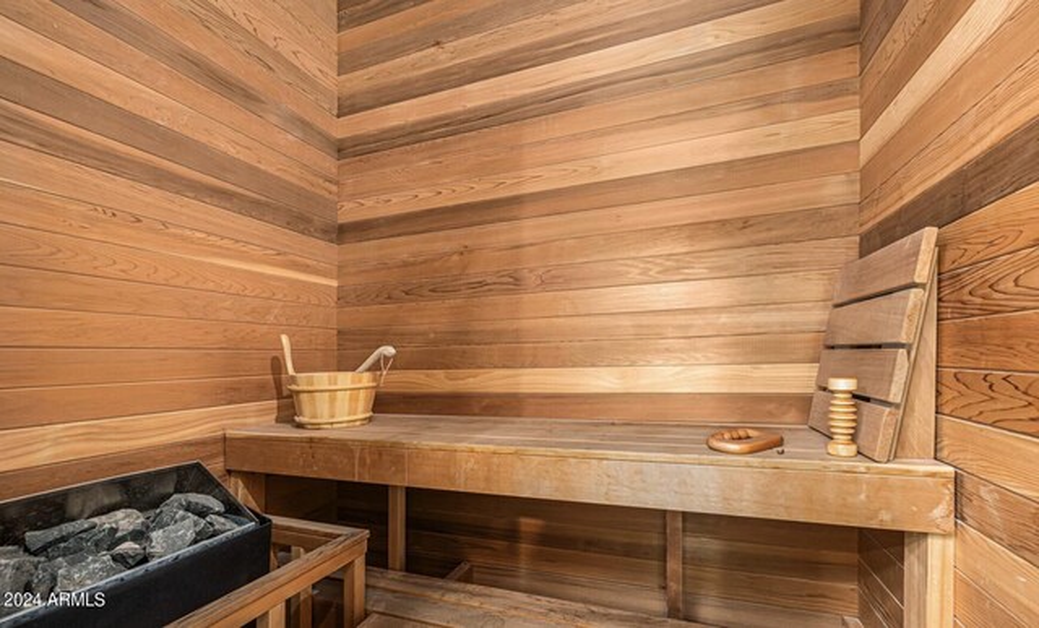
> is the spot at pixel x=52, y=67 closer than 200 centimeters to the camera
yes
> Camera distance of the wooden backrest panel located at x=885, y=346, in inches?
44.4 inches
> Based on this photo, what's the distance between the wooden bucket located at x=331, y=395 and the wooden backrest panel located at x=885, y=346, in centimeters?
131.5 centimeters
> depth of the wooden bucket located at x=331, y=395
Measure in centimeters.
153.2 centimeters
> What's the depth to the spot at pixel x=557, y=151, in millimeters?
1773 millimeters
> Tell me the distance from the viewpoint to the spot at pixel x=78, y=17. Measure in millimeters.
1292 millimeters
